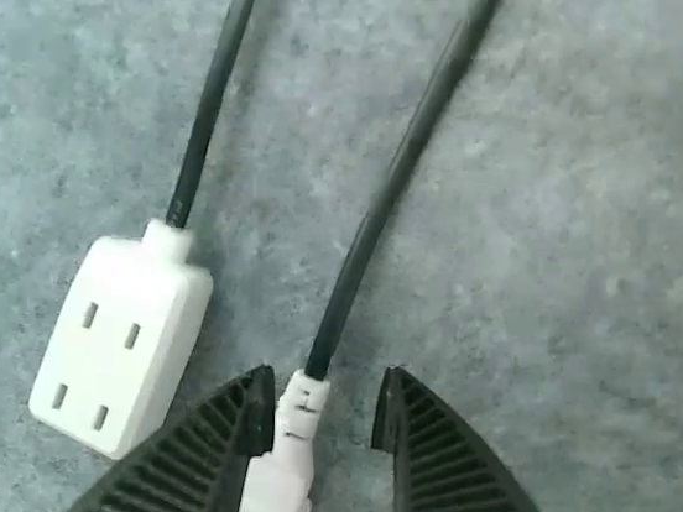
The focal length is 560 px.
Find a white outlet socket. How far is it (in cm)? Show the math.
Pixel: (118, 346)
Endpoints: (81, 441), (168, 225)
Size in pixels = sqrt((168 - 81)^2 + (441 - 225)^2) = 233 px
Actual size: about 5.6 cm
Depth = focal length * actual size / size in pixels = 560 * 5.6 / 233 = 13.5 cm
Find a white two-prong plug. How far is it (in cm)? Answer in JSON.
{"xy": [282, 476], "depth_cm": 13.4}
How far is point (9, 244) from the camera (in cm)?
16.1
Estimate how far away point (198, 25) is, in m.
0.15
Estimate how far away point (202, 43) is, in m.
0.15
